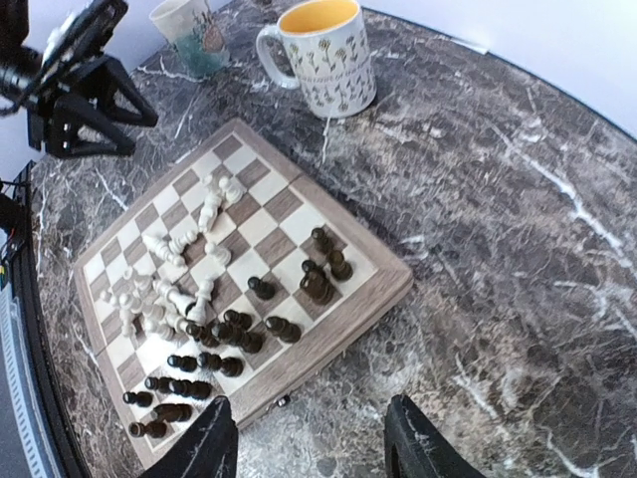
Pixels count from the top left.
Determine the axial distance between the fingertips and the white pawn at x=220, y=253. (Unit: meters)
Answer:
0.193
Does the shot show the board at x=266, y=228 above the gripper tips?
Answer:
yes
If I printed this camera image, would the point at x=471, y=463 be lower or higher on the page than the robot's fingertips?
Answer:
lower
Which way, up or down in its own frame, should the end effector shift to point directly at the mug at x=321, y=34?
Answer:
up
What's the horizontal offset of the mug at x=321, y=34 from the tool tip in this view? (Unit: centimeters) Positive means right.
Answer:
1.0
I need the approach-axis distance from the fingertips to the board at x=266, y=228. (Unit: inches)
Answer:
8.5
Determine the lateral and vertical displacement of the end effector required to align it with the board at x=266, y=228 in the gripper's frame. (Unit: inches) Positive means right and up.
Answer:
(-1.6, -1.4)
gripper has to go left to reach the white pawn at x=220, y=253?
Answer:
yes
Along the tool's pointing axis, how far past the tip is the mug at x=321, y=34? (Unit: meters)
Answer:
0.266
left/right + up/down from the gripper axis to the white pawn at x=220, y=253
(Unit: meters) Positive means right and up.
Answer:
(-0.078, -0.048)
